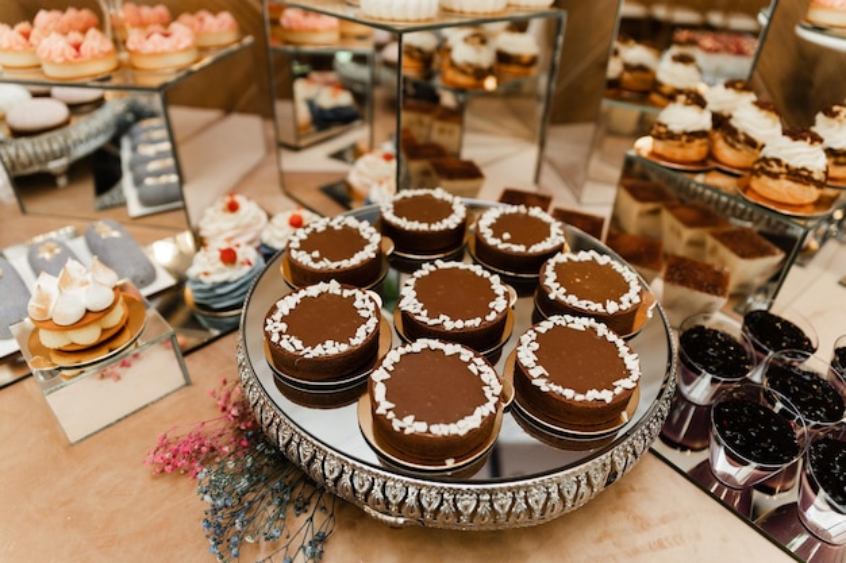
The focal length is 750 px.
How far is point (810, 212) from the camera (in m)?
0.575
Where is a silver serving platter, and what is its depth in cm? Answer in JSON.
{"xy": [512, 459], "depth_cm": 42.2}
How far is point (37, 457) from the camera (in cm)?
51.5
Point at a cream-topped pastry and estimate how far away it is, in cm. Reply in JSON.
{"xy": [77, 307], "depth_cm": 49.4}
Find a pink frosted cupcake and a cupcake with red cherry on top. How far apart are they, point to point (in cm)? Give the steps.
Pink frosted cupcake: at (77, 54), depth: about 66.1 cm
Cupcake with red cherry on top: at (222, 276), depth: about 61.3 cm
Offset in the image plane: about 24.2 cm
Depth offset = 66.1 - 61.3 = 4.8 cm
Straight-line distance = sqrt(offset in the image plane^2 + depth offset^2) = sqrt(24.2^2 + 4.8^2) = 24.7 cm
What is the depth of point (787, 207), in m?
0.581
